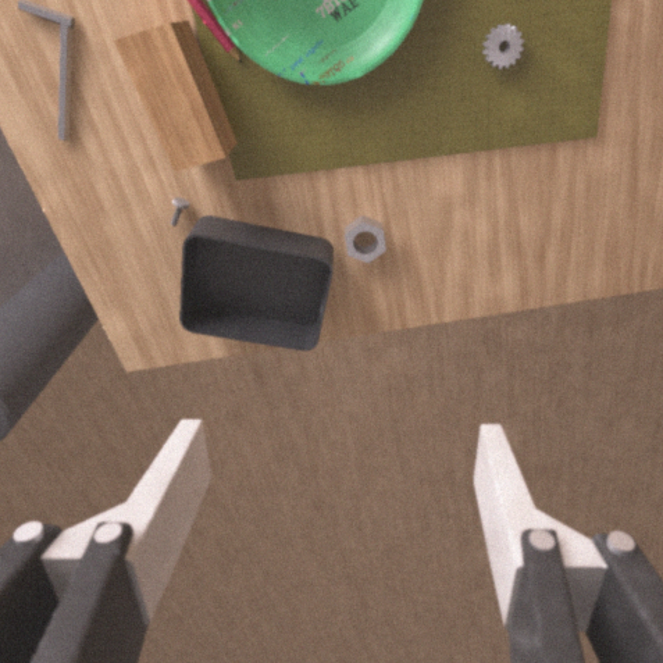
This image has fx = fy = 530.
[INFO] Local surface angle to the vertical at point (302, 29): 90 degrees
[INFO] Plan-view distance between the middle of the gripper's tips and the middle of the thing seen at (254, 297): 13.1 cm
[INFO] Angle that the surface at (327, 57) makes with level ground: 29 degrees
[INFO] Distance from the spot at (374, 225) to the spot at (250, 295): 13.2 cm
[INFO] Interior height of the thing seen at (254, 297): 4.0 cm
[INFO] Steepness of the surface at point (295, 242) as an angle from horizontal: 90 degrees
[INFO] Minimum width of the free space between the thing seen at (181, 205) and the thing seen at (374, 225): 12.6 cm
